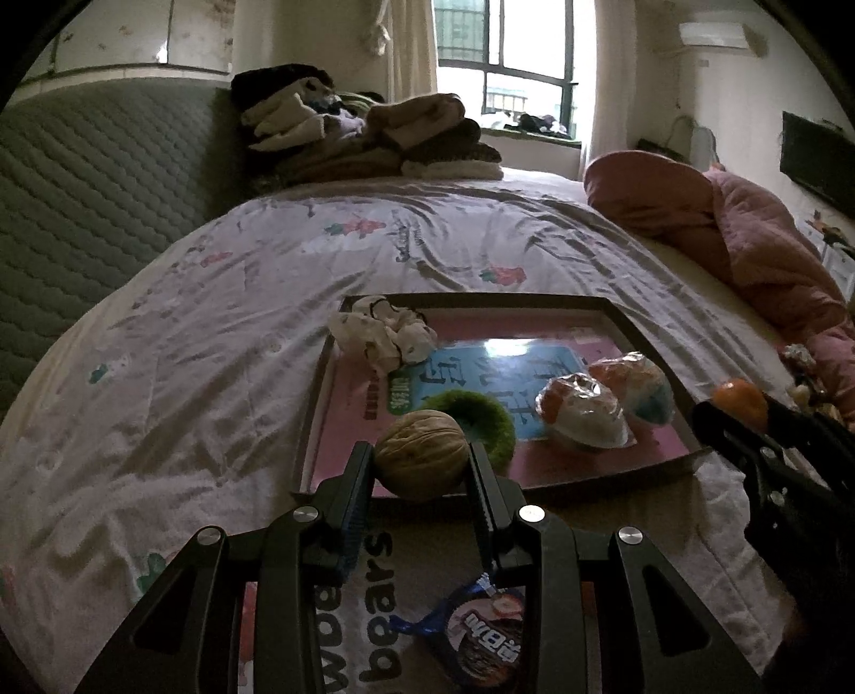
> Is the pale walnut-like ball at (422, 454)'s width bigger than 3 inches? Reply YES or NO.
NO.
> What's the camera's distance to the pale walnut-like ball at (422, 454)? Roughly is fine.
Roughly 4 inches.
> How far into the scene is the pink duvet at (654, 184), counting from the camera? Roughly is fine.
Roughly 24 inches.
